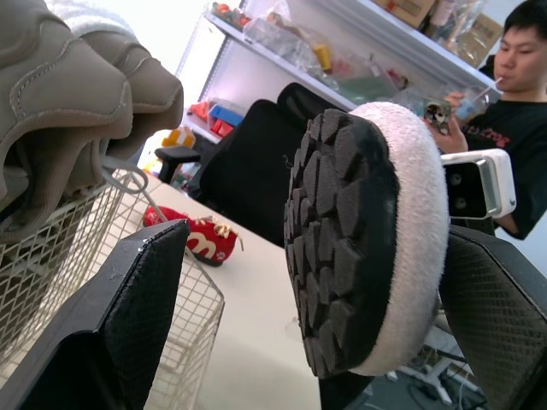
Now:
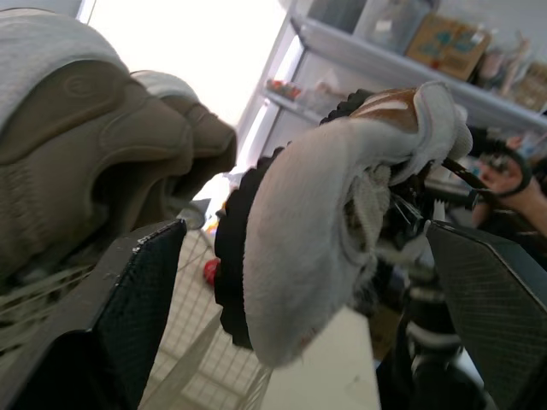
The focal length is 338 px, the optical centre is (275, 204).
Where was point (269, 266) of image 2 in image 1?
moved
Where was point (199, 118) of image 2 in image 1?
[138, 65]
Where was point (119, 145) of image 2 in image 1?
[37, 108]
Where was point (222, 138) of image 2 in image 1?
[167, 93]
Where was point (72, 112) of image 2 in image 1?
out of view
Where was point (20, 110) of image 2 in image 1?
out of view
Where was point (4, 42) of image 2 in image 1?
out of view
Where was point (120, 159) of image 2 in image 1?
[41, 126]
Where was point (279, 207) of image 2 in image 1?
moved
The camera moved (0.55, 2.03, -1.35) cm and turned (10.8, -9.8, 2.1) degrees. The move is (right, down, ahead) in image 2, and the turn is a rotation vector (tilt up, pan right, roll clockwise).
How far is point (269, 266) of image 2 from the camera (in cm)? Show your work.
Match in image 1: it moved, so can't triangulate
Estimated depth ≈ 8.6 cm
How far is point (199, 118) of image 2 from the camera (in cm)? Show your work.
Match in image 1: (138, 65)
Lens distortion: small
Corrected for the turn = (138, 65) rotated by (-10.8, 9.8, -2.1) degrees = (204, 143)
Disparity in y = 143 − 118 = 25 px
Pixels from centre = 143 − 204 = -61 px
Depth = (focal length × move down − pixels from centre × move ahead) / disparity = (338 × 2.03 − (-61) × (-1.35)) / 25 = (686.14 − 82.35) / 25 = 603.79 / 25 = 24.2 cm
